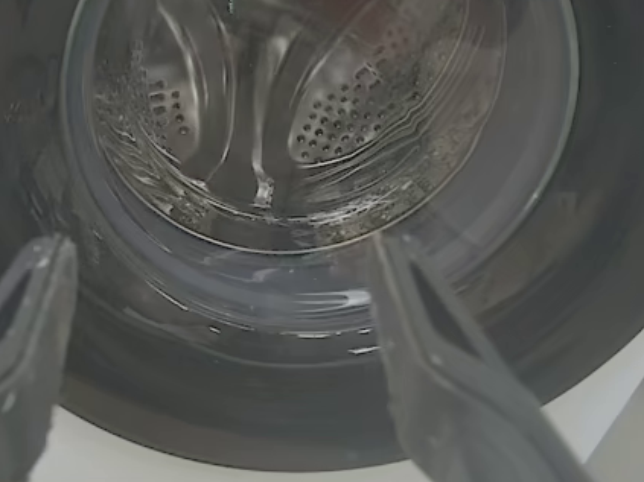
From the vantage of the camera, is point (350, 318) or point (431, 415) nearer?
point (431, 415)

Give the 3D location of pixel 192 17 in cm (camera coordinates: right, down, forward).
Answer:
(-8.1, -13.9, 45.4)

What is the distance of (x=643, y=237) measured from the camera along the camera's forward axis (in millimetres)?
481

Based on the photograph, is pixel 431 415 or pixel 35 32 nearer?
pixel 431 415

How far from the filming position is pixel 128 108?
47.2 centimetres

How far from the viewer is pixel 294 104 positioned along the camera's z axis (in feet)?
1.64

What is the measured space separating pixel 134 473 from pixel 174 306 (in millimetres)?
163

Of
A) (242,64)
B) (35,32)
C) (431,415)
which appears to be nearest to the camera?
(431,415)

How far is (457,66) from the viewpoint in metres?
0.49

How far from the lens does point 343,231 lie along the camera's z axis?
0.55 meters

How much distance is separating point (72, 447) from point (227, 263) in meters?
0.18

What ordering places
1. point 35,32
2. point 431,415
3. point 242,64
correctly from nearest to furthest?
point 431,415 → point 35,32 → point 242,64

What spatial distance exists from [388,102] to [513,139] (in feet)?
0.28

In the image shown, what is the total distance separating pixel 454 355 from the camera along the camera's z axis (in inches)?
3.01

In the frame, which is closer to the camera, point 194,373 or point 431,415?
point 431,415

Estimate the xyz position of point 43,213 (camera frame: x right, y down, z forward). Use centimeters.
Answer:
(-17.1, -1.6, 44.2)

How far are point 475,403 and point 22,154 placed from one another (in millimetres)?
405

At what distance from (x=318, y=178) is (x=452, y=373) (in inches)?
18.20

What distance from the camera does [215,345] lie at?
50.2cm

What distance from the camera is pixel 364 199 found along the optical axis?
1.779ft

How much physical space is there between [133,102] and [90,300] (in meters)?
0.13

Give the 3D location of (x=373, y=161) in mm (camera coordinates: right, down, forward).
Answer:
(35, -55, 531)

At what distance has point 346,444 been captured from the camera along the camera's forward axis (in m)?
0.52
